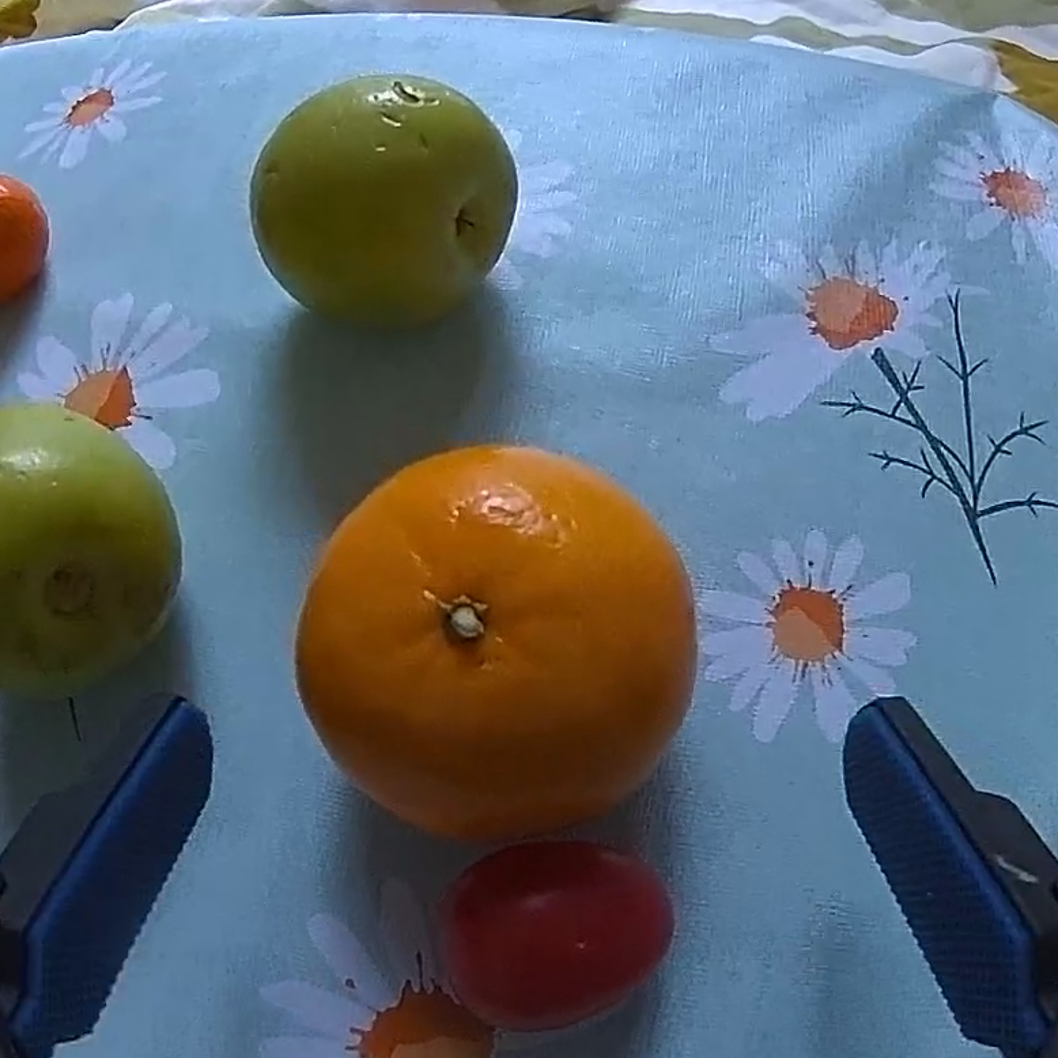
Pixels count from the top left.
> Where along the depth axis is the red cherry tomato at (554, 929), counting from the camera? No need to be exact.
106 millimetres
> Tell me the width of the big orange at (492, 653) in the real world. No need to be exact.
55 millimetres
> Estimate how far from the lens the big orange at (492, 653) is. No need to be exact.
100 millimetres
> I'm wondering how far the big orange at (492, 653) is from the red cherry tomato at (554, 929). No need to be exact.
43 millimetres
